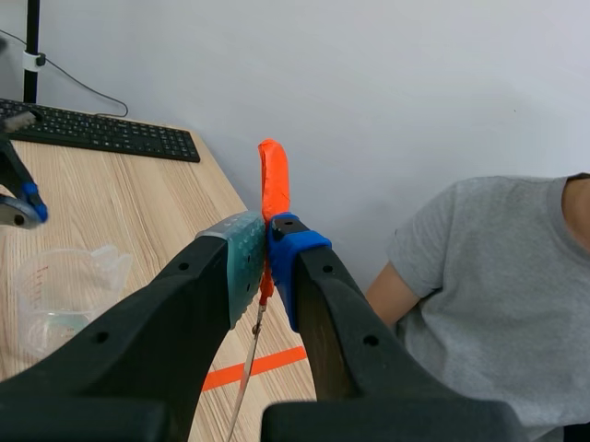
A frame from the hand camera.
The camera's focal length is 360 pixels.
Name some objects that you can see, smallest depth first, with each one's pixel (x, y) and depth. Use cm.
- clear plastic measuring cup: [59, 293]; 40.1 cm
- black keyboard: [62, 127]; 67.9 cm

